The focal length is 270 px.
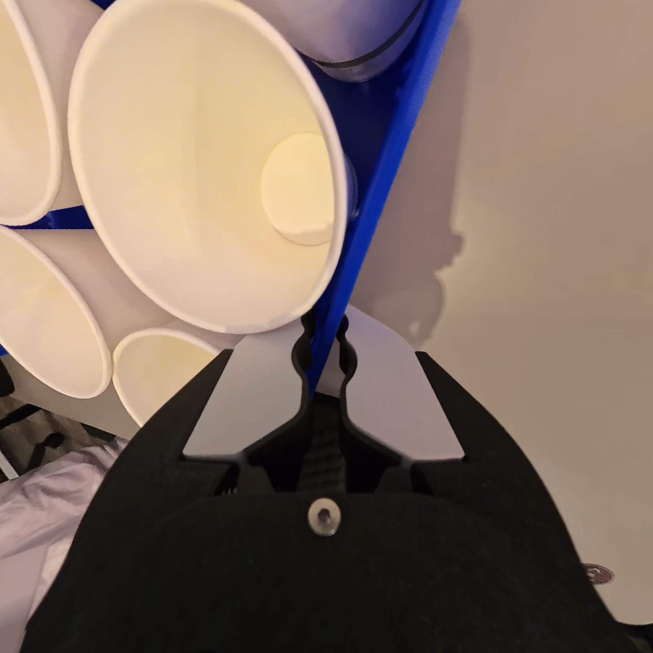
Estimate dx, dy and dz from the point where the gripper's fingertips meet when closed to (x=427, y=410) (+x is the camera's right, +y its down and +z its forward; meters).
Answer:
(0.028, 0.032, -0.070)

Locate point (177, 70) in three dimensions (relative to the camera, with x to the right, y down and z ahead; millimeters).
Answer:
(-50, -86, 91)

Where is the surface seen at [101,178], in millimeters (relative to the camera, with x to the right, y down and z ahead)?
(-81, -53, 98)

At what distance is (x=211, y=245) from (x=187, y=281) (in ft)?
0.090

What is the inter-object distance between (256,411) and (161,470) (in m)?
0.023

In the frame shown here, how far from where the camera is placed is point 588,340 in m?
0.172

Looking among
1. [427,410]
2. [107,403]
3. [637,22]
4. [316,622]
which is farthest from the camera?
[107,403]

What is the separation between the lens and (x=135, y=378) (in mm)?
143

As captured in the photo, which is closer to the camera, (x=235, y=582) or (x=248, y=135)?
(x=235, y=582)

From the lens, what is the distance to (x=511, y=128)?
13.8 cm

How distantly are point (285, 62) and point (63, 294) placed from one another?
16.6cm

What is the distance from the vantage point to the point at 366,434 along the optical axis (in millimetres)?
67

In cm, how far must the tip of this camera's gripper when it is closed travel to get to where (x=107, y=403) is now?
38.5

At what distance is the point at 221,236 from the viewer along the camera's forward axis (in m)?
0.140

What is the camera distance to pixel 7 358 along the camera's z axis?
386mm

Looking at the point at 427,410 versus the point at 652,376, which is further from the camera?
the point at 652,376

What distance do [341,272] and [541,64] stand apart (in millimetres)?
139

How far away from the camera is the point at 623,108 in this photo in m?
0.125

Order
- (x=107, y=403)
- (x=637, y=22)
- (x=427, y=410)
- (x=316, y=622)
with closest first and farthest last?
1. (x=316, y=622)
2. (x=427, y=410)
3. (x=637, y=22)
4. (x=107, y=403)

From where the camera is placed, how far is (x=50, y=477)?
1.482ft

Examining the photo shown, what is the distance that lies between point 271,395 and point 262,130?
12.6cm

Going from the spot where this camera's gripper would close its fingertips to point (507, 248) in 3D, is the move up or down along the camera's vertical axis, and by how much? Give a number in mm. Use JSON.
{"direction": "up", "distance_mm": 36}

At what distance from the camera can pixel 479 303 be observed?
0.180m

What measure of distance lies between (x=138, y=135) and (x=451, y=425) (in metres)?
0.144

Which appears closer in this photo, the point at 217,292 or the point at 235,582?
the point at 235,582

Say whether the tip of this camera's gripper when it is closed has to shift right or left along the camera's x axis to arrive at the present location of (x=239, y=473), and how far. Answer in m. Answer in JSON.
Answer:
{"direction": "left", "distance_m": 0.018}

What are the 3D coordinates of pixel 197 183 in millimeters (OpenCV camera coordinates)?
(-61, -67, 129)
